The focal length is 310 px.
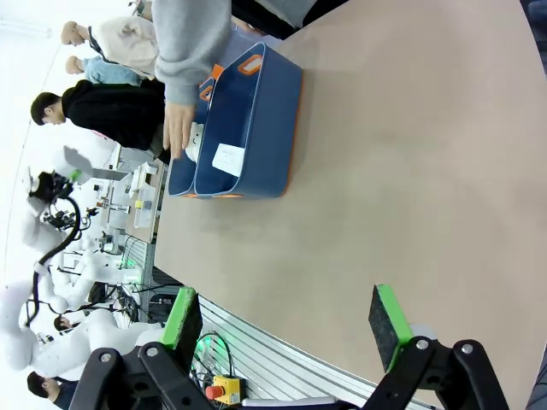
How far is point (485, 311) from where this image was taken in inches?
9.23

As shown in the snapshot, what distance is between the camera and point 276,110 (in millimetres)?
500

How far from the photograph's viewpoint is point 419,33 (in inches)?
13.38

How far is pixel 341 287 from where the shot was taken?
390 mm

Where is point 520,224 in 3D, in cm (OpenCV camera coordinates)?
(22.7, 1.2, 22.1)

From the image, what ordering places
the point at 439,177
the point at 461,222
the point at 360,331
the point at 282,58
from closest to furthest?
the point at 461,222 → the point at 439,177 → the point at 360,331 → the point at 282,58

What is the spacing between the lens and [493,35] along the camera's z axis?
0.815 ft

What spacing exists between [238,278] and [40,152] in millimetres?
4645

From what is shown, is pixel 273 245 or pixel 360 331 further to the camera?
pixel 273 245

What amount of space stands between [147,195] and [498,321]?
191.4 centimetres

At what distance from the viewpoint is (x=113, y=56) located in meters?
1.496

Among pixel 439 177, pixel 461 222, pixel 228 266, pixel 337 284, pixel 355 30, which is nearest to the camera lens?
pixel 461 222

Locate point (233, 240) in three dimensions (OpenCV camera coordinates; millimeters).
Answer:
(-85, 62, 645)

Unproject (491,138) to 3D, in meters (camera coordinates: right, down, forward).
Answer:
(0.221, -0.074, 0.255)

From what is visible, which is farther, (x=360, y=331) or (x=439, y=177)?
(x=360, y=331)

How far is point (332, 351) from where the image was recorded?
0.379 metres

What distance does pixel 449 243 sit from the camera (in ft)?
0.923

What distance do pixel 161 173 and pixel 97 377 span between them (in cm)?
181.0

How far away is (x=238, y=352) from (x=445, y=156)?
73.6cm

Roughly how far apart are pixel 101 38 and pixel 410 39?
1.829 metres

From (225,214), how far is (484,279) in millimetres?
559

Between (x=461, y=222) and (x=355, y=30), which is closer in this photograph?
(x=461, y=222)

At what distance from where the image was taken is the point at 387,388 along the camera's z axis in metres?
0.080
